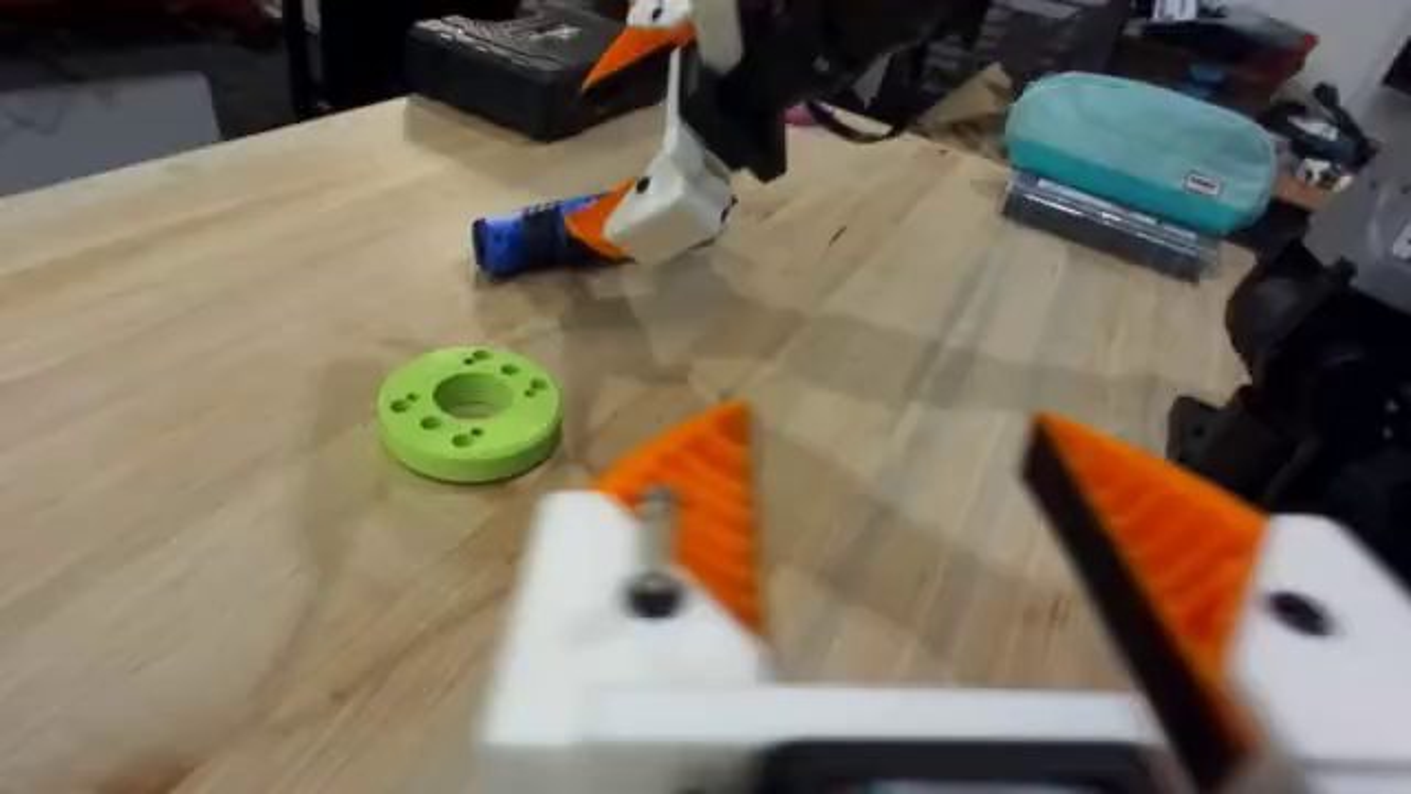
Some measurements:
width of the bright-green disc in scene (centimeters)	8
